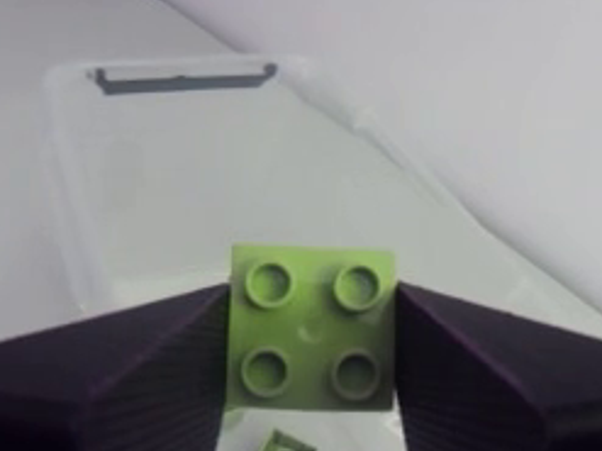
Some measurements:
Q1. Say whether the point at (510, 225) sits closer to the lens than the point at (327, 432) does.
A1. no

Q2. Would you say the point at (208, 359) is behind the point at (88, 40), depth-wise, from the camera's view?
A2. no

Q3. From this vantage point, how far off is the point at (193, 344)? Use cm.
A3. 7.7

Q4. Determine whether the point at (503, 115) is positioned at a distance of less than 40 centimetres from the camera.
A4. no

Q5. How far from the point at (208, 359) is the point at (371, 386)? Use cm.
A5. 3.2

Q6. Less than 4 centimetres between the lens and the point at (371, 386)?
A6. no

